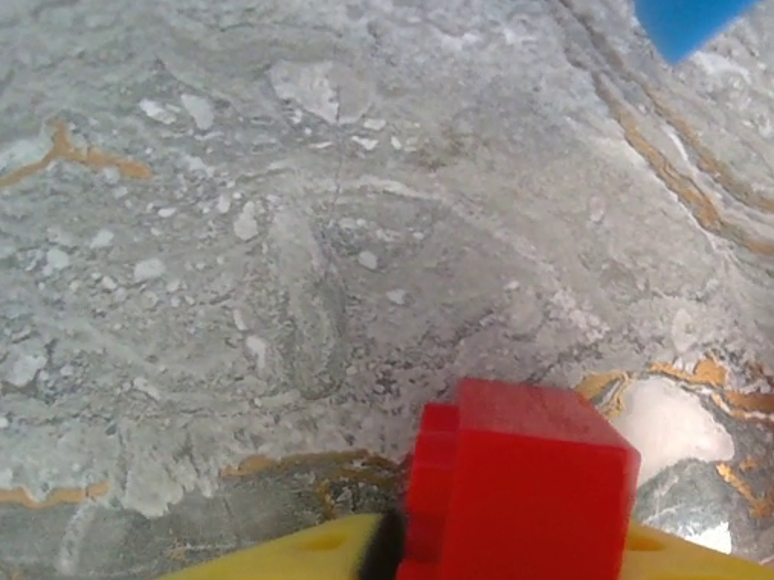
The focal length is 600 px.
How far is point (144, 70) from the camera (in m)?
0.084
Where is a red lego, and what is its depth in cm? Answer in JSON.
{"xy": [519, 498], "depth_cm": 6.3}
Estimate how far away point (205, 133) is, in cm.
8.6
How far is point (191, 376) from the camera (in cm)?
8.9
